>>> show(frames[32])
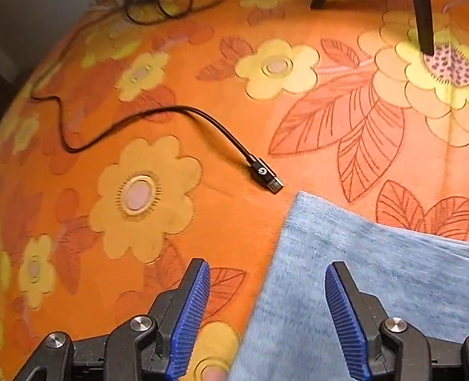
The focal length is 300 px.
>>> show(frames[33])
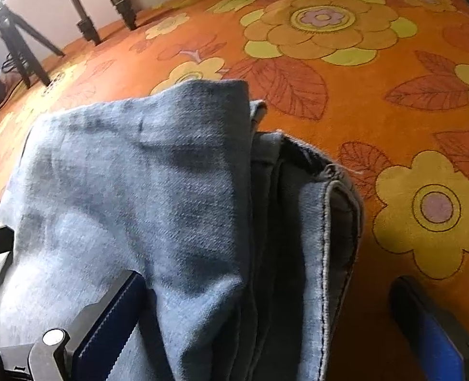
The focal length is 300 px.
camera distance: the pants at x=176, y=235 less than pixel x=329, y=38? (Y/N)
Y
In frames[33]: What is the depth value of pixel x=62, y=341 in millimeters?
67 mm or so.
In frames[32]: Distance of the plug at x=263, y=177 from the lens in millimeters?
It's 193 mm away.
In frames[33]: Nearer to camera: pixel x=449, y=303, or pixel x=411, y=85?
It's pixel x=449, y=303.
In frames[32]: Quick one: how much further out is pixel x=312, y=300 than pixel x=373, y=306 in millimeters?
It's 61 mm farther away.
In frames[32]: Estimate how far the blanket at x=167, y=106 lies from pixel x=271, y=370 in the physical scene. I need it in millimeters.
It comes to 217 mm.
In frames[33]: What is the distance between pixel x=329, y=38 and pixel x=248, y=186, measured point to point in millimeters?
Estimated: 191 mm.
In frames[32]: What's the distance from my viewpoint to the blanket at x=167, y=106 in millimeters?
It's 248 mm away.
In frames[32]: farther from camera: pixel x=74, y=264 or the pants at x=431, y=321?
Pixel x=74, y=264 is further.
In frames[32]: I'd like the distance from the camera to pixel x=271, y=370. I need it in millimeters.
Roughly 135 mm.
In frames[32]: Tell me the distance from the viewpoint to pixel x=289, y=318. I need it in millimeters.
That's 144 mm.
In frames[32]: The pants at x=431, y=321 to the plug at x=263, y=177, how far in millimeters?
Roughly 137 mm.
